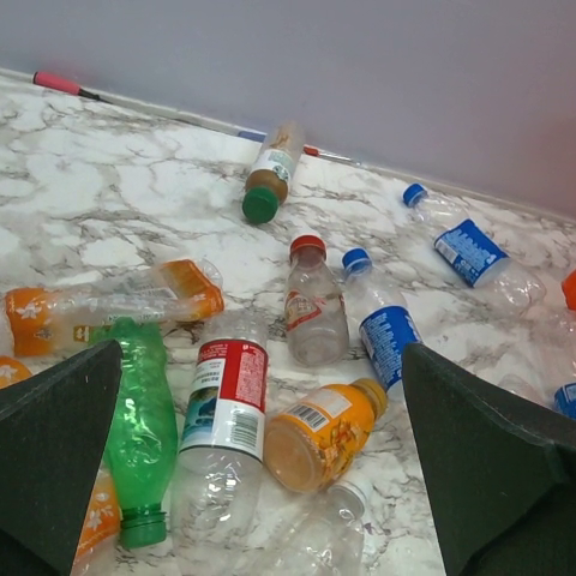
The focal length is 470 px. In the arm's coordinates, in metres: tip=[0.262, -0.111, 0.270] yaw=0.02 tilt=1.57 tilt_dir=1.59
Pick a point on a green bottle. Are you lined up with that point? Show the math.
Green bottle: pixel (141, 449)
Going straight down, the gripper lands at: (166, 526)
Offset right in the picture ~ -0.027 m
Offset up in the picture ~ 0.042 m
Picture right, in the arm's axes = (cos(yaw), sin(yaw)) = (cos(0.02), sin(0.02)) = (1.000, 0.020)
Picture up, in the arm's axes = (-sin(yaw), cos(yaw)) = (-0.020, 1.000)
Move = offset right * picture right + offset up * picture up = -0.027 * (1.000, 0.020) + 0.042 * (-0.020, 1.000) = (-0.028, 0.041) m
Goal = tip + move = (0.262, -0.111) + (-0.028, 0.041) = (0.234, -0.070) m
Length of the move = sqrt((-0.028)**2 + 0.041**2) = 0.050 m
Lined up (within 0.02 m)? 0.050 >= 0.02, so no
